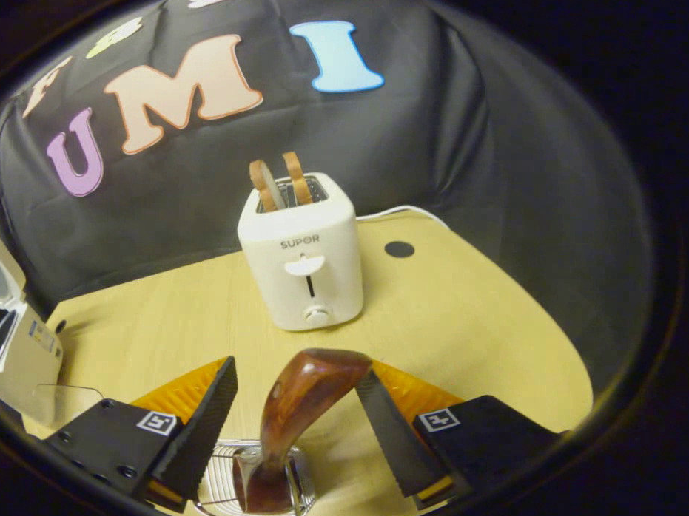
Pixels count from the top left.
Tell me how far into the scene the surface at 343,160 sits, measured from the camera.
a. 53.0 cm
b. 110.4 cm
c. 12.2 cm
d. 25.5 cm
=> a.
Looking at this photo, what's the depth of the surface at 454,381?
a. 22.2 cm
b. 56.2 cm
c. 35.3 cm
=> a.
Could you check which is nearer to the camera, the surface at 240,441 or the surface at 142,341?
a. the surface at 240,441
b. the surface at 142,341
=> a.
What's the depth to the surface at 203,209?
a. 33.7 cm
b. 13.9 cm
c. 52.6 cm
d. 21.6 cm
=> c.
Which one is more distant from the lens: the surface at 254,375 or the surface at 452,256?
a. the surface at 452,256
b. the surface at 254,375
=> a.
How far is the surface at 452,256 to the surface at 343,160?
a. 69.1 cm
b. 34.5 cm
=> b.
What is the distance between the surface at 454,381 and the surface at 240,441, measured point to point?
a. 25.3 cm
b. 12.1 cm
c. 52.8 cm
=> a.
